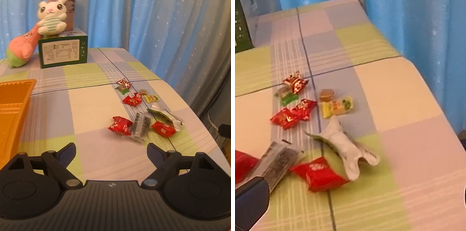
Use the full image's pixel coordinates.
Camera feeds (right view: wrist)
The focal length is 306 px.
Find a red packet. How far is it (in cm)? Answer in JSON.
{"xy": [318, 173], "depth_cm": 32.4}
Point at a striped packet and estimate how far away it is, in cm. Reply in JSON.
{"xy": [278, 161], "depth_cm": 35.2}
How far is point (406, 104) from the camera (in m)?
0.445
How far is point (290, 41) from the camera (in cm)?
65.3
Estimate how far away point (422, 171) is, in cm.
34.6
